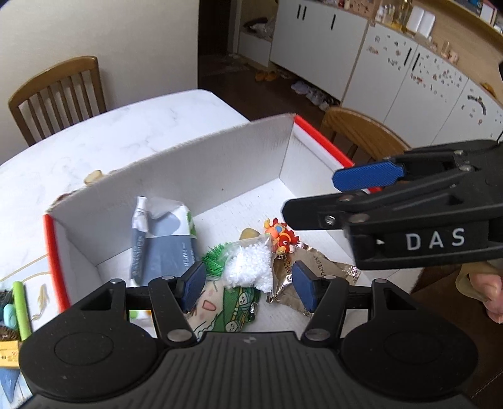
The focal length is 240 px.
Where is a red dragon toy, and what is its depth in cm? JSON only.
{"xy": [281, 236], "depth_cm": 25.0}
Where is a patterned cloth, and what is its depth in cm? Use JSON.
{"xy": [226, 311], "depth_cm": 18.6}
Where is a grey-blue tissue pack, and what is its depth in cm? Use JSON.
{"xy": [170, 239], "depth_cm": 19.9}
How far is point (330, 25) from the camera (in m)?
1.388
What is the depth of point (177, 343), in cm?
5.6
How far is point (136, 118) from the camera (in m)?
0.399
